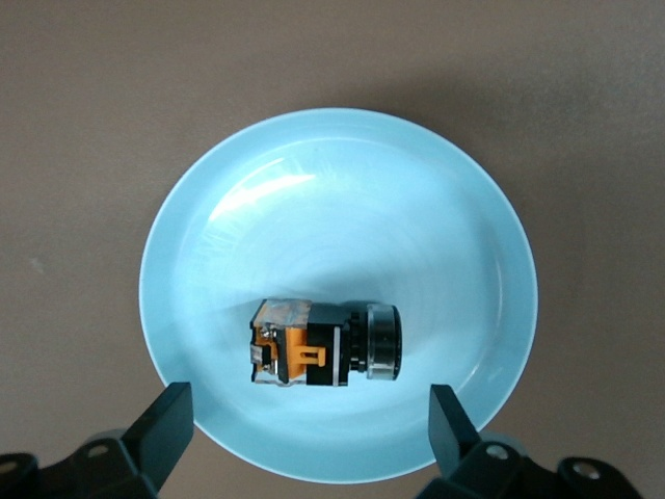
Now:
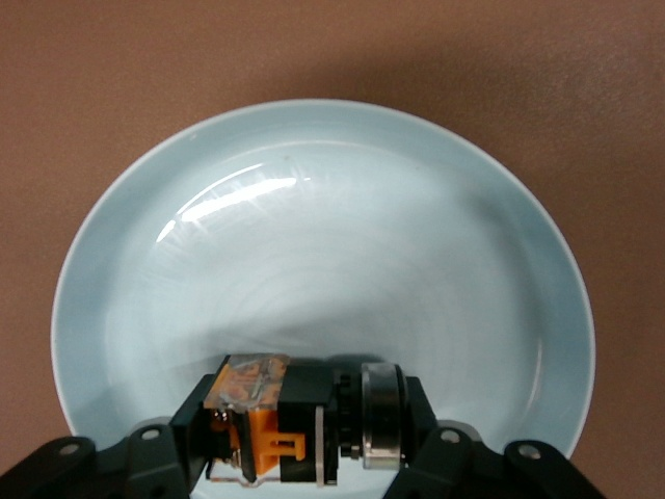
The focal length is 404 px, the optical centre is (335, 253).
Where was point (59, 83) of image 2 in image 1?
[150, 91]
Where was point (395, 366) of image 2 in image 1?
[392, 306]
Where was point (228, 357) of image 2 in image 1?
[265, 300]
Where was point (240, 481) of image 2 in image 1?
[277, 383]
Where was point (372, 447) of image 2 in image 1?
[374, 361]
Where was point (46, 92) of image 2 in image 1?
[140, 97]
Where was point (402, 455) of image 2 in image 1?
[395, 368]
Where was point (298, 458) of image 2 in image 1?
[320, 365]
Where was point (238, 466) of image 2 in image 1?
[275, 373]
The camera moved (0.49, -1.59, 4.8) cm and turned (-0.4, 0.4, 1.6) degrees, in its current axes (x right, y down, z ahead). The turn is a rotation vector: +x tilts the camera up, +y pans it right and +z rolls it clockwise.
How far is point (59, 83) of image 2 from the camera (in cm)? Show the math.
Same point in image 1: (150, 91)
Lens distortion: small
With the camera's turn undone = (150, 91) rotated by (0.4, -0.4, -1.6) degrees = (142, 92)
Shift in x = 142 - 59 = 83 px
Pixels from centre = 142 - 335 = -193 px
Depth = (focal length × move right - pixels from centre × move ahead) / shift = (404 × 0.49 - (-193) × 4.8) / 83 = (197.96 - (-926.4)) / 83 = 1124.36 / 83 = 13.5 cm
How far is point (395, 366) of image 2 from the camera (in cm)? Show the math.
Same point in image 1: (392, 306)
Lens distortion: small
With the camera's turn undone = (392, 306) rotated by (0.4, -0.4, -1.6) degrees = (390, 302)
Shift in y = 302 - 366 = -64 px
Pixels from centre = 302 - 253 = 49 px
Depth = (focal length × move down - pixels from centre × move ahead) / shift = (404 × (-1.59) - 49 × 4.8) / (-64) = (-642.36 - 235.2) / (-64) = -877.56 / (-64) = 13.7 cm
